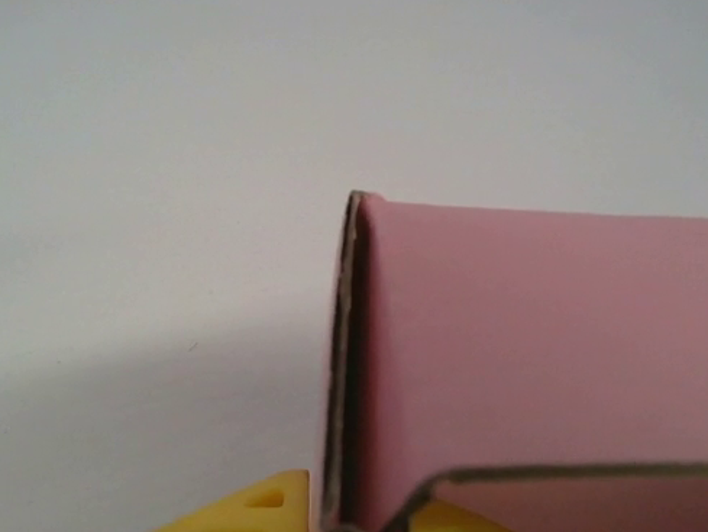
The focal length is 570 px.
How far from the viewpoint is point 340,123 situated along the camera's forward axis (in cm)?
26.2

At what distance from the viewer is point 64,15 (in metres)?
0.336

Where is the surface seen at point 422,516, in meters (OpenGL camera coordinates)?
(0.009, -0.033, -0.074)

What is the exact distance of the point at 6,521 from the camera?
0.125 meters

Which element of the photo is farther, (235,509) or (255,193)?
(255,193)

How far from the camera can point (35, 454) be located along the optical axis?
13.7 centimetres

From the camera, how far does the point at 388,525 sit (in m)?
0.071

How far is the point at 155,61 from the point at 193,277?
16.6cm

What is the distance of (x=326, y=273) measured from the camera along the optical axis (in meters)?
0.192

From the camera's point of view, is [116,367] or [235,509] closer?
[235,509]

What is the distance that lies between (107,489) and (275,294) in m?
0.076

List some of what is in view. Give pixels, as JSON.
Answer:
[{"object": "paper box", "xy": [566, 352]}]

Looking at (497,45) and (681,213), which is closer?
(681,213)

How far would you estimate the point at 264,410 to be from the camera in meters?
0.152

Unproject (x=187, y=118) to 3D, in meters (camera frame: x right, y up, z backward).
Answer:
(-0.076, 0.067, -0.259)

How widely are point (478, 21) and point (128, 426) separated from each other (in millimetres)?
322

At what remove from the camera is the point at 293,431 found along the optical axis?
5.81 inches

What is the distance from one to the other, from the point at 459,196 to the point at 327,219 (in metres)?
0.055
